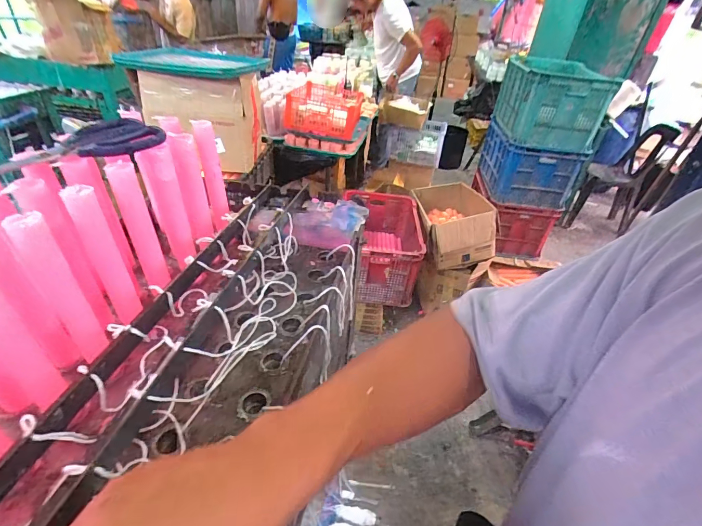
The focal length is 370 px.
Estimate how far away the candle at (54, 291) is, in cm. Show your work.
Edges: (15, 214), (95, 358)
Real span ~ 13.8 cm
Span in the image = sqrt((95 - 15)**2 + (358 - 214)**2) = 165 px
Depth = focal length * real span / span in the image = 370 * 13.8 / 165 = 30.9 cm
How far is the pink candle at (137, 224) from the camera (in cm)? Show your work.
Edges: (115, 161), (164, 287)
Real span ~ 14.3 cm
Span in the image = sqrt((164 - 115)**2 + (287 - 161)**2) = 135 px
Depth = focal length * real span / span in the image = 370 * 14.3 / 135 = 39.2 cm
